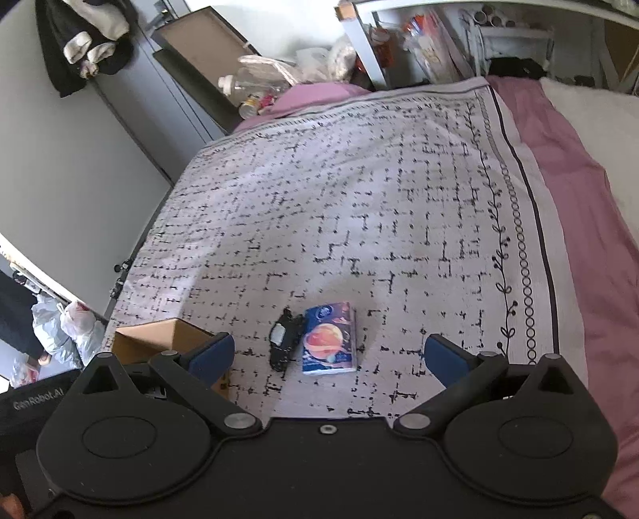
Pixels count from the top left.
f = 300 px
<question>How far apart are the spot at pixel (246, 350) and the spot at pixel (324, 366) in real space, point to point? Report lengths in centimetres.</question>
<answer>12.1</answer>
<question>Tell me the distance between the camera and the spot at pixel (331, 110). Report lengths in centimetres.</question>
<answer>59.5</answer>
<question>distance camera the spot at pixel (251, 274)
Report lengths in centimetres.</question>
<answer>40.6</answer>
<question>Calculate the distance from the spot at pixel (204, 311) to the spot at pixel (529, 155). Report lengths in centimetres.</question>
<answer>54.6</answer>
